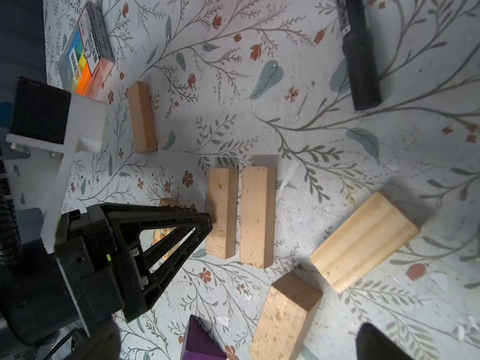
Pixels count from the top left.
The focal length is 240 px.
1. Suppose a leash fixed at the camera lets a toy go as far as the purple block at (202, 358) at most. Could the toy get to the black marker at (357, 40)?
yes
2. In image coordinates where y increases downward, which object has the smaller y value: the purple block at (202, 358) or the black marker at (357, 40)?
the black marker
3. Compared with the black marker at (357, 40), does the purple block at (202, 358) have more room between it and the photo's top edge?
yes
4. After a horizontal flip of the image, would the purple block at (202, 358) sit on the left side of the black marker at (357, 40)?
no
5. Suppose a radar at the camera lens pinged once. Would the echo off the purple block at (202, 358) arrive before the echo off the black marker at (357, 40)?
no
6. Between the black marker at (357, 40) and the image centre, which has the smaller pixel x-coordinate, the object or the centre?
the centre
